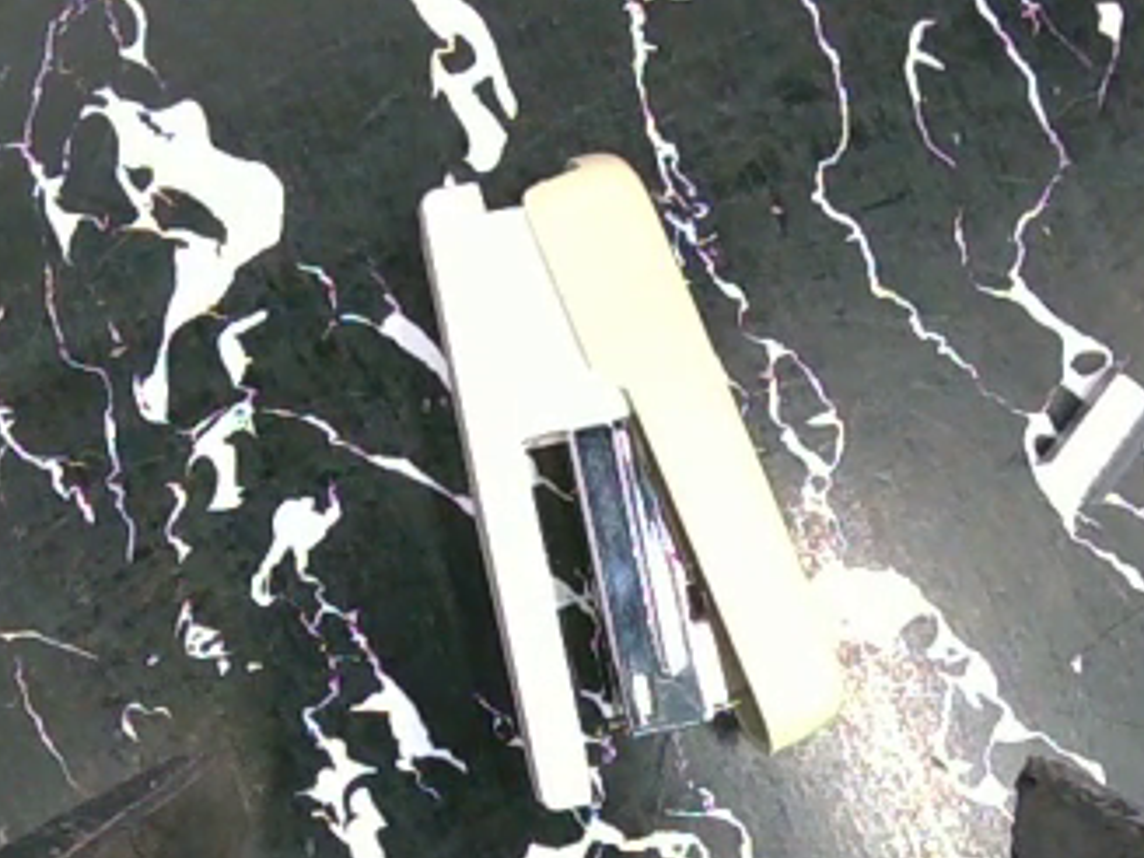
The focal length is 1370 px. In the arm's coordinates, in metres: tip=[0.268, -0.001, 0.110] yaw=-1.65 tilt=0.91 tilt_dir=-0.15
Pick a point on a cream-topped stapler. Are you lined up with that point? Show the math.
Cream-topped stapler: at (578, 344)
Where the gripper would land, going straight down: (579, 753)
Offset right in the image ≈ -0.001 m
Offset up in the image ≈ 0.066 m
Image right, in the arm's axes = (cos(yaw), sin(yaw)) = (cos(-1.65), sin(-1.65)) = (-0.079, -0.997)
Image up, in the arm's axes = (-sin(yaw), cos(yaw)) = (0.997, -0.079)
Move = offset right · image right + offset up · image up = -0.001 · (-0.079, -0.997) + 0.066 · (0.997, -0.079) = (0.066, -0.004) m
New position = tip + move = (0.268, -0.001) + (0.066, -0.004) = (0.334, -0.005) m
Distance to move = √(0.066² + (-0.004)²) = 0.066 m
Lined up (within 0.02 m)? 0.066 ≥ 0.02, so no
